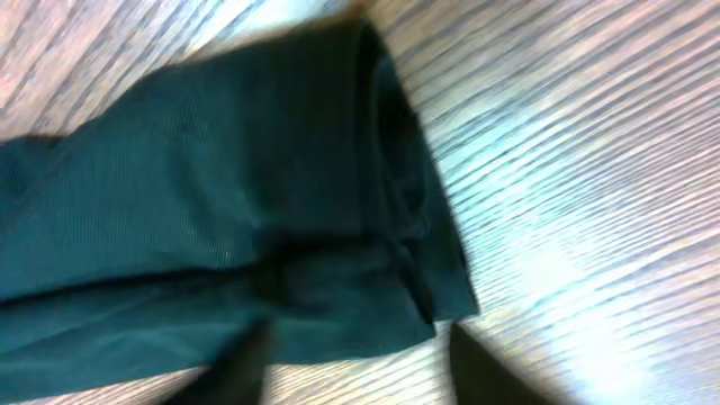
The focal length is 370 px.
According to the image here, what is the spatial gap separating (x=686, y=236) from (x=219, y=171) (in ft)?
0.594

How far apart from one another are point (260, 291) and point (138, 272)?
0.168ft

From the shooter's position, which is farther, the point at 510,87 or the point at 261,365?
the point at 510,87

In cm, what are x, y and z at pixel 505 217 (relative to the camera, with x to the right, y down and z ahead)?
(5.9, 0.7, 14.3)

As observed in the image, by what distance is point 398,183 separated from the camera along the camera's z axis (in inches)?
5.00

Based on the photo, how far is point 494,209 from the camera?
0.141m

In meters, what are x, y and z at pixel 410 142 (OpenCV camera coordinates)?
(0.018, -0.019, 0.120)

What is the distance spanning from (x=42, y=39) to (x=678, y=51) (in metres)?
0.194

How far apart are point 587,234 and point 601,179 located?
26 millimetres

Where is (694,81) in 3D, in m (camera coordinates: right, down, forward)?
(0.105, -0.037, 0.112)

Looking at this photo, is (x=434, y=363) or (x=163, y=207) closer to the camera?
(x=163, y=207)

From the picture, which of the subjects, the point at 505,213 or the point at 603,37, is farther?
the point at 505,213

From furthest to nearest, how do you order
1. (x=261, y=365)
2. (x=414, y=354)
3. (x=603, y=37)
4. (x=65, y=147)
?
(x=414, y=354), (x=65, y=147), (x=603, y=37), (x=261, y=365)

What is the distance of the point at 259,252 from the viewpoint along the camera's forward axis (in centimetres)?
13.9

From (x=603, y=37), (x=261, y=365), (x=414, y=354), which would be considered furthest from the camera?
(x=414, y=354)

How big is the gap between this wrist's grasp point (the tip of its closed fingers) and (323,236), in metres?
0.046

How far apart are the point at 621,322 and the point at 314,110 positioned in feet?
0.580

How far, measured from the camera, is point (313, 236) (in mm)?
134

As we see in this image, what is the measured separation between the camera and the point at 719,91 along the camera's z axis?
0.114 meters

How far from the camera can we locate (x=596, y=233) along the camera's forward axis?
146 millimetres

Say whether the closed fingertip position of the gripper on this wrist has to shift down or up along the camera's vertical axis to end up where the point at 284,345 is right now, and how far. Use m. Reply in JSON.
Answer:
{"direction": "down", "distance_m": 0.036}

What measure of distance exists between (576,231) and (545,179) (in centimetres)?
3.0

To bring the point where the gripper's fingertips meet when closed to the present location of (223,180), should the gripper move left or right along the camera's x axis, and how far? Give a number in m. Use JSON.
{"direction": "left", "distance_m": 0.044}

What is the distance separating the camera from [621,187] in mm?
134

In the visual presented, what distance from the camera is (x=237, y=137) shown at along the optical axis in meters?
0.115

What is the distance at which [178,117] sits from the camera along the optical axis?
0.114m

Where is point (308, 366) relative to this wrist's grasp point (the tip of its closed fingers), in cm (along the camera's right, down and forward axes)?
(-2.7, 5.8, 11.0)
